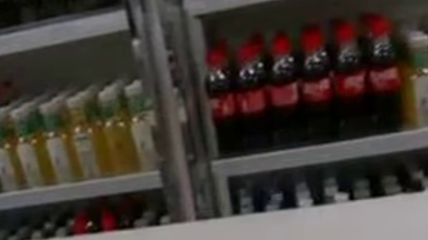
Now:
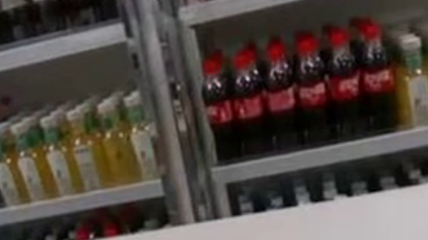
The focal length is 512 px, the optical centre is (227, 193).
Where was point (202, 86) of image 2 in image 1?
[205, 78]
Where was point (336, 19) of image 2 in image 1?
[345, 13]
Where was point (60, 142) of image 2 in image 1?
[60, 129]
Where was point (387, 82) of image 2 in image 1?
[393, 80]
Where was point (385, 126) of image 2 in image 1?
[390, 126]
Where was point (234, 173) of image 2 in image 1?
[235, 166]
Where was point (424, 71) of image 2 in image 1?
out of view
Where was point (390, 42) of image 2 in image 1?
[398, 39]
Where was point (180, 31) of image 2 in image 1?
[185, 21]
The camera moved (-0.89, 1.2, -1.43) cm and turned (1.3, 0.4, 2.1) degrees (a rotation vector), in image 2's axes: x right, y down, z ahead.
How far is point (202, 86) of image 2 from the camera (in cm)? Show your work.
Same point in image 1: (205, 78)
Lens distortion: small
Corrected for the turn = (205, 78) rotated by (-1.3, -0.4, -2.1) degrees = (198, 91)
Parallax in y = 91 − 86 = 5 px, too small to triangulate
Depth by eye ≈ 112.8 cm
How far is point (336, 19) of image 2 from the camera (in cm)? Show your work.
Same point in image 1: (345, 13)
Lens distortion: small
Corrected for the turn = (345, 13) rotated by (-1.3, -0.4, -2.1) degrees = (334, 22)
Parallax in y = 22 − 19 = 3 px, too small to triangulate
Depth by eye ≈ 135.9 cm
